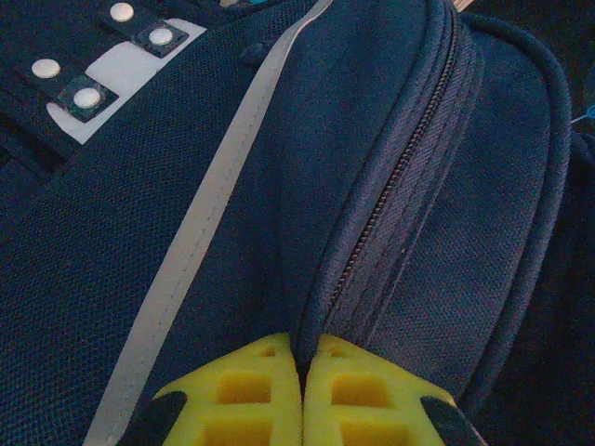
What distance separates the surface at <198, 337> from the camera?
10.5 cm
From the camera's point of view, is the surface at <107, 173> or the surface at <368, 81> farther away?
The surface at <107, 173>
For this image, determine the depth of the surface at <80, 319>.
10.3 cm
The surface at <323, 111> is how far from the camera?
9.9 cm
how far away is the surface at <330, 216> from the camera in this shot
8.5 cm
How far is the surface at <80, 319> to the surface at <107, 173>?
4.9 cm
